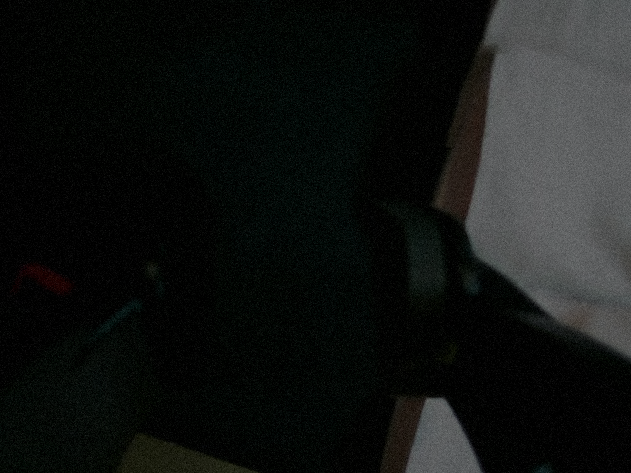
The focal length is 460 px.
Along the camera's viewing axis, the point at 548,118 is 15.1 centimeters out.
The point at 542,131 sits 15.1 centimeters from the camera.
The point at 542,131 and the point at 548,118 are 0.4 centimeters apart.
